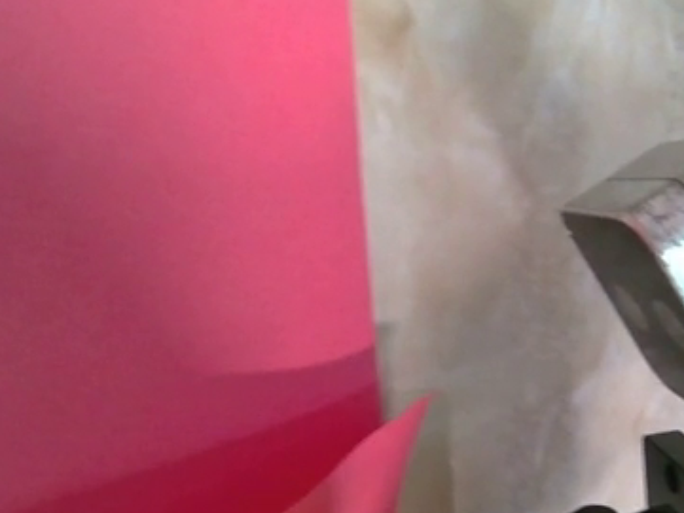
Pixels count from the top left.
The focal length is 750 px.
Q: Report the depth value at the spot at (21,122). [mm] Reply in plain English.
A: The spot at (21,122) appears at a camera distance of 82 millimetres.
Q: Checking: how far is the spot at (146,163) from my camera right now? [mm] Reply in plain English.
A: The depth at the spot at (146,163) is 94 millimetres.
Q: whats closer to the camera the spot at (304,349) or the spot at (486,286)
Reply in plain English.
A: The spot at (304,349) and the spot at (486,286) differ in depth, and the closer of them is the spot at (304,349).
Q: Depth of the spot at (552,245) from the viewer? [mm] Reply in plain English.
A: Looking through the camera, the spot at (552,245) is about 181 millimetres away.
